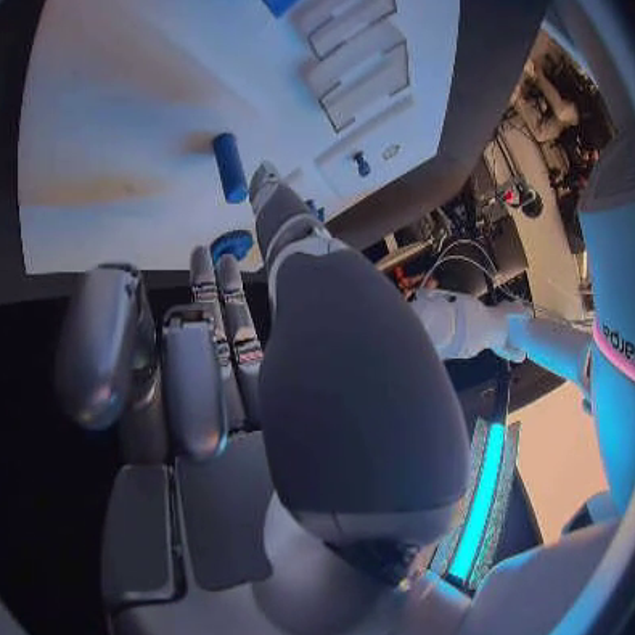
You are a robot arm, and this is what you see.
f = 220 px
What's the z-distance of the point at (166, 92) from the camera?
I'd estimate 72 mm.

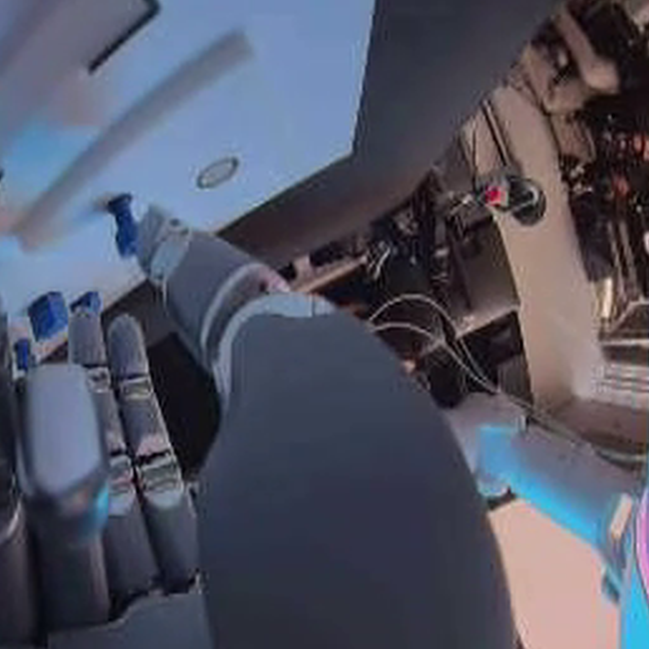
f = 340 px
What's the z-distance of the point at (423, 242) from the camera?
I'd estimate 672 mm.

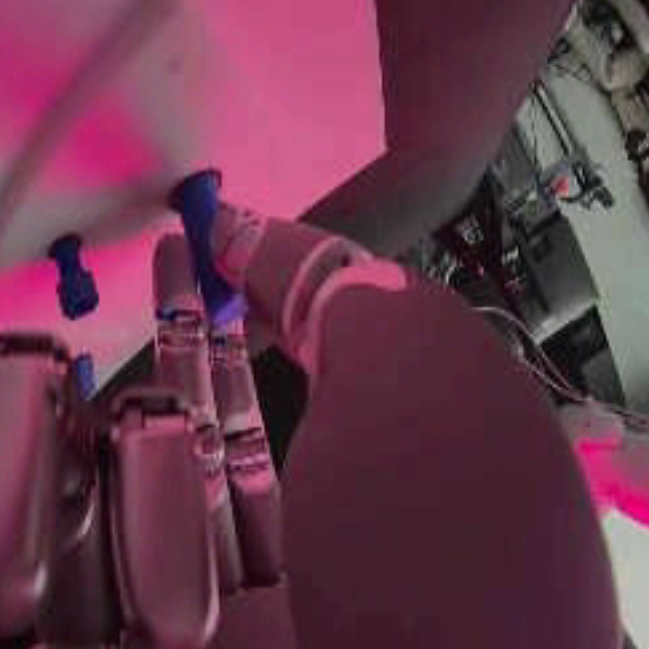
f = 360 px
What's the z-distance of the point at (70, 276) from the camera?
I'd estimate 98 mm.

